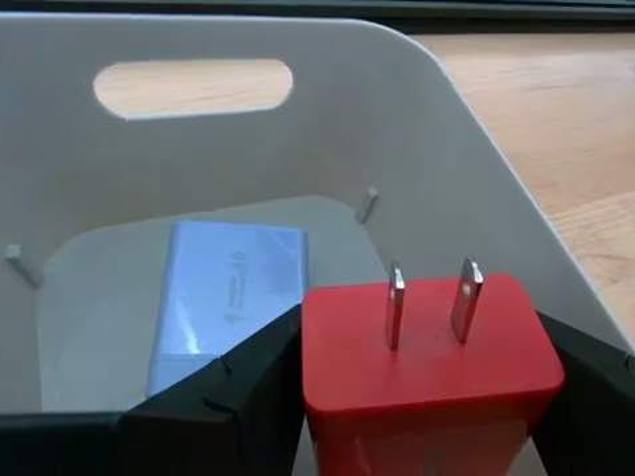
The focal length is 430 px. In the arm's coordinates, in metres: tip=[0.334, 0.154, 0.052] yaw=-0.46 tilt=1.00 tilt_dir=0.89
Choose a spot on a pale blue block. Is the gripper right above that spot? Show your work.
Pale blue block: at (225, 298)
Where the gripper would land: (404, 317)
Error right in the picture ≈ -0.045 m
Error up in the picture ≈ 0.014 m
Picture right, in the arm's axes = (cos(yaw), sin(yaw)) = (cos(-0.46), sin(-0.46)) = (0.896, -0.444)
Picture up, in the arm's axes = (-sin(yaw), cos(yaw)) = (0.444, 0.896)
Move = error right · picture right + error up · picture up = -0.045 · (0.896, -0.444) + 0.014 · (0.444, 0.896) = (-0.034, 0.033) m
New position = tip + move = (0.334, 0.154) + (-0.034, 0.033) = (0.300, 0.187) m
Length of the move = √((-0.034)² + 0.033²) = 0.047 m
Lined up (within 0.02 m)? 0.047 ≥ 0.02, so no
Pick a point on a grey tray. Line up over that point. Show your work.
Grey tray: at (468, 158)
Where the gripper would land: (404, 317)
Error right in the picture ≈ 0.019 m
Error up in the picture ≈ 0.052 m
Picture right, in the arm's axes = (cos(yaw), sin(yaw)) = (cos(-0.46), sin(-0.46)) = (0.896, -0.444)
Picture up, in the arm's axes = (-sin(yaw), cos(yaw)) = (0.444, 0.896)
Move = error right · picture right + error up · picture up = 0.019 · (0.896, -0.444) + 0.052 · (0.444, 0.896) = (0.040, 0.038) m
New position = tip + move = (0.334, 0.154) + (0.040, 0.038) = (0.374, 0.192) m
Length of the move = √(0.040² + 0.038²) = 0.055 m
Lined up before the move (within 0.02 m)? 0.055 ≥ 0.02, so no
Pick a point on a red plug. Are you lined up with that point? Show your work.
Red plug: at (427, 364)
Where the gripper would land: (404, 317)
Error right in the picture ≈ -0.008 m (measured in the arm's xy plane; from this camera angle, the point appears right of the landing spot)
Error up in the picture ≈ -0.022 m
Picture right, in the arm's axes = (cos(yaw), sin(yaw)) = (cos(-0.46), sin(-0.46)) = (0.896, -0.444)
Picture up, in the arm's axes = (-sin(yaw), cos(yaw)) = (0.444, 0.896)
Move = error right · picture right + error up · picture up = -0.008 · (0.896, -0.444) + (-0.022) · (0.444, 0.896) = (-0.017, -0.016) m
New position = tip + move = (0.334, 0.154) + (-0.017, -0.016) = (0.317, 0.138) m
Length of the move = √((-0.017)² + (-0.016)²) = 0.023 m
Lined up (within 0.02 m)? 0.023 ≥ 0.02, so no
